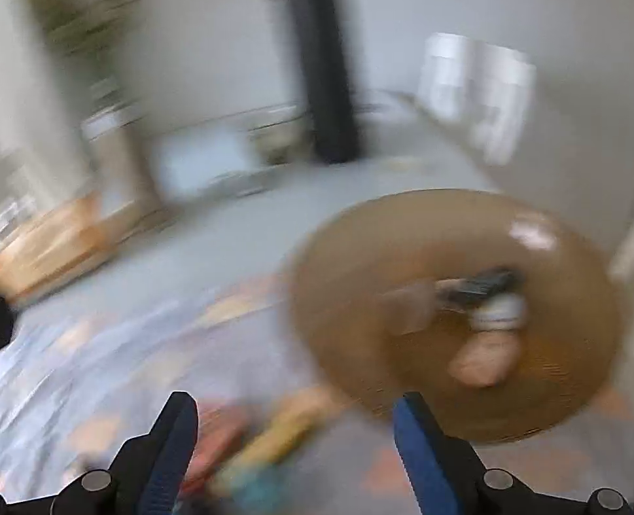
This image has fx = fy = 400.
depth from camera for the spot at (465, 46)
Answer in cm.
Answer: 73.5
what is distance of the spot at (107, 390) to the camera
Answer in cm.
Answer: 33.0
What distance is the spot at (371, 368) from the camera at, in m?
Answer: 0.308
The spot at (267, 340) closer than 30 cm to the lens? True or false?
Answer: False
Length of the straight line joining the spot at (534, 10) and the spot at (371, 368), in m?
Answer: 1.144
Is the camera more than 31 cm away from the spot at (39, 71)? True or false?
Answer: True
